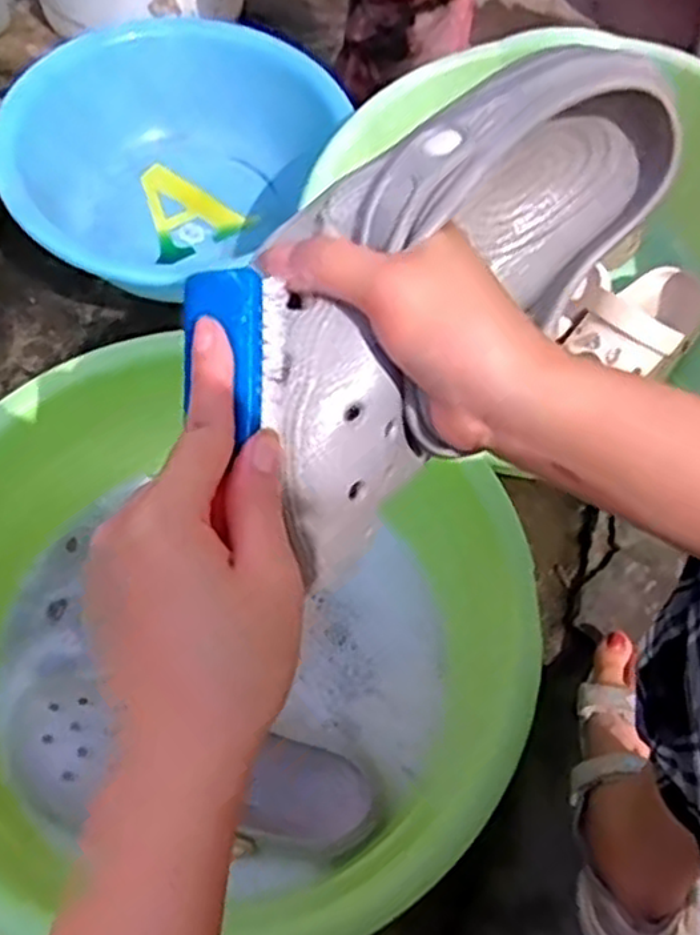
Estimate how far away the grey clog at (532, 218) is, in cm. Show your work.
Edges: (662, 74), (289, 531)
Real size ~ 24.4 cm
Apparent size = sqrt((662 - 289)**2 + (531 - 74)**2) = 590 px
Focal length ~ 870 px
Distance = focal length * real size / apparent size = 870 * 24.4 / 590 = 36.0 cm
